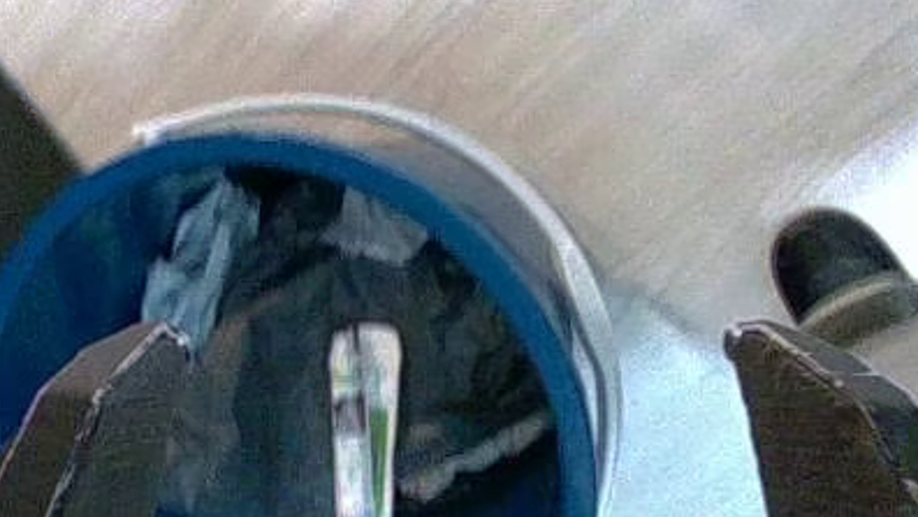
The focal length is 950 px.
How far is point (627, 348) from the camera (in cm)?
63.7
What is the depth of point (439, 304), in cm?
57.2
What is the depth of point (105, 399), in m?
0.09
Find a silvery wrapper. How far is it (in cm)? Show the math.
Location: (362, 448)
Edges: (332, 452), (396, 455)
Apparent size = √((396 - 332)² + (455 - 452)²) = 64 px
Real size ≈ 3.8 cm
Distance = focal length · real size / apparent size = 950 · 3.8 / 64 = 56.4 cm
